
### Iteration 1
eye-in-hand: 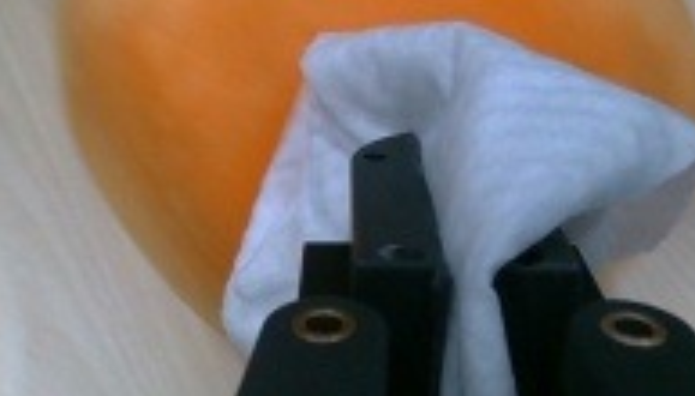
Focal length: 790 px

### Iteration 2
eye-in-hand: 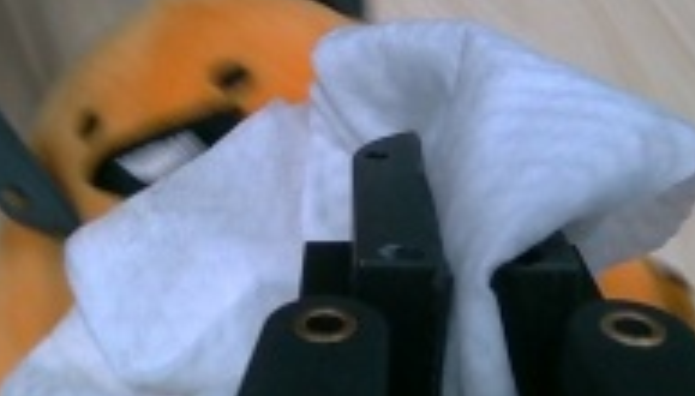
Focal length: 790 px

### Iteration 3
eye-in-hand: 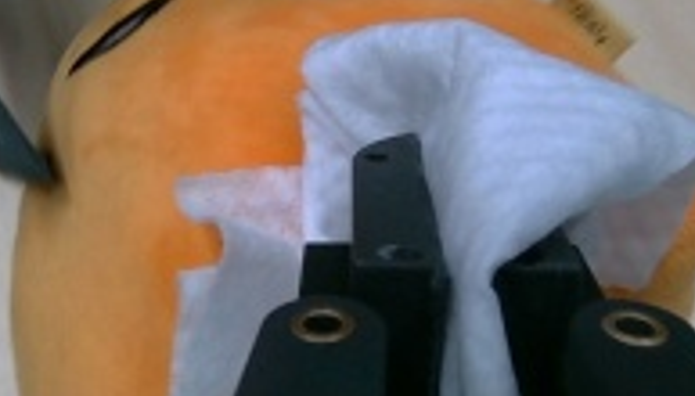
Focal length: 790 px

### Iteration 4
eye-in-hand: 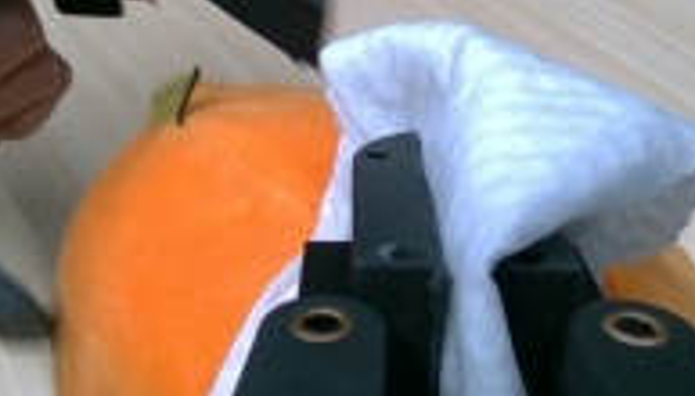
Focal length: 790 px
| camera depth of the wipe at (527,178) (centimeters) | 8.3 |
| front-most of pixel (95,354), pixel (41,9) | pixel (95,354) |
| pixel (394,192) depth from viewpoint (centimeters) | 8.8 |
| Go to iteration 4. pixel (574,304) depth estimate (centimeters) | 7.6 |
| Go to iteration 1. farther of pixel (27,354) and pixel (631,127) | pixel (27,354) |
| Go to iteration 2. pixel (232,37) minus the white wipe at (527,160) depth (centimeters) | 4.1 |
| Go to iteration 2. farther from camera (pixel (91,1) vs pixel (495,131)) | pixel (91,1) |
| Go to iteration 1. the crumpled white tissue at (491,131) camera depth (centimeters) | 9.3 |
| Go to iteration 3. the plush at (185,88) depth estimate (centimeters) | 13.2 |
